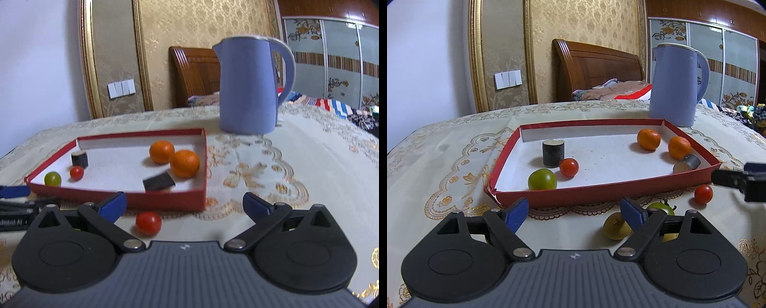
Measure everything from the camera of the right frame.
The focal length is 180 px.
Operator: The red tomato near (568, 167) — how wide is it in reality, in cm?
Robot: ~2.6 cm
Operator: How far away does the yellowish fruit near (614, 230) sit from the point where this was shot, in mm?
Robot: ~149 mm
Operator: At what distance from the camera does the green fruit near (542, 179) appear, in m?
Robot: ~0.193 m
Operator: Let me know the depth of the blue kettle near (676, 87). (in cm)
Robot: ~38.9 cm
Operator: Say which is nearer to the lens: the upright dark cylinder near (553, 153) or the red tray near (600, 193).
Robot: the red tray
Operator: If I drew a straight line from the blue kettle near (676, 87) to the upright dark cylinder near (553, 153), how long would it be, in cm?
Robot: ~37.3 cm
